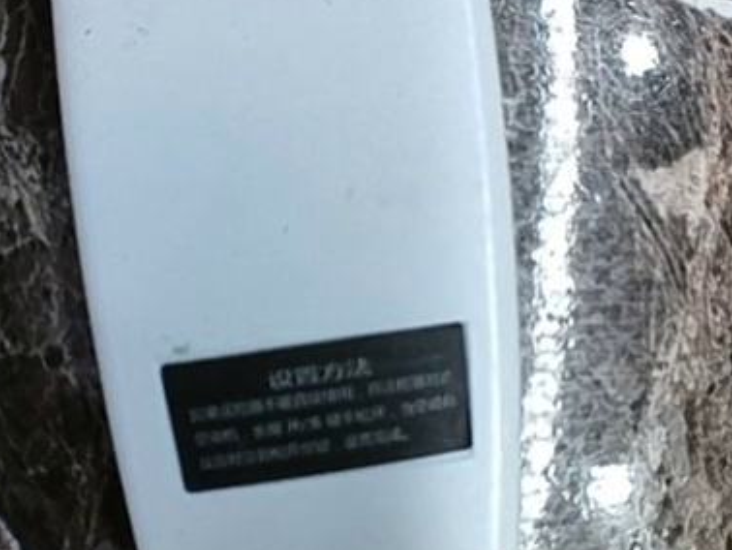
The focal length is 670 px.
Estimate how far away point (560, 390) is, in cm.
10.1
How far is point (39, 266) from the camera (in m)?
0.09
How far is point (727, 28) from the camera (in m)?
0.09
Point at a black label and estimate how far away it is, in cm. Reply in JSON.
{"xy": [274, 415], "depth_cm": 8.0}
